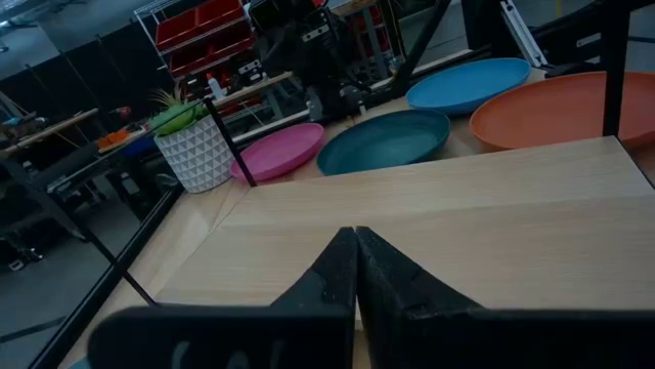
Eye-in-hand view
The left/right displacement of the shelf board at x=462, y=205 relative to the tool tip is 4 in to the right.
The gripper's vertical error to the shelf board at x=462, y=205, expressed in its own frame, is 2 in down.
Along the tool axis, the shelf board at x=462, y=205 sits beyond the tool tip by 7 in.
